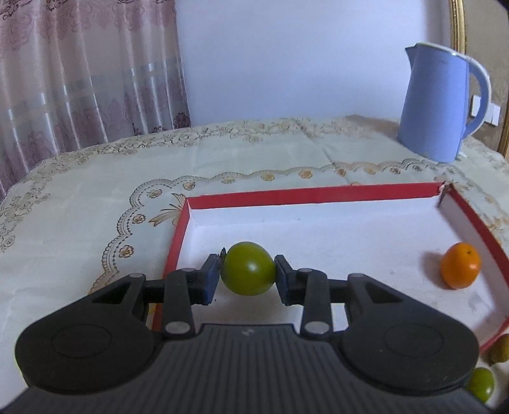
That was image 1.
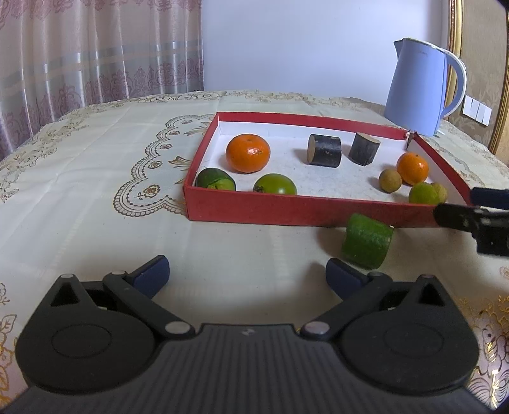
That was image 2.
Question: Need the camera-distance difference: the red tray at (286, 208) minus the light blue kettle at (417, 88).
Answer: -0.230 metres

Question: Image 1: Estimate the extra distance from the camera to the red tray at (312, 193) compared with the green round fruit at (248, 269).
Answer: 0.099 metres

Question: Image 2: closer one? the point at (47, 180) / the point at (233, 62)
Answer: the point at (47, 180)

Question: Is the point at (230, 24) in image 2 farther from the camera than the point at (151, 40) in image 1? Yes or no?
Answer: yes

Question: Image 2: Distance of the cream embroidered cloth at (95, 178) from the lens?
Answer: 0.233 metres

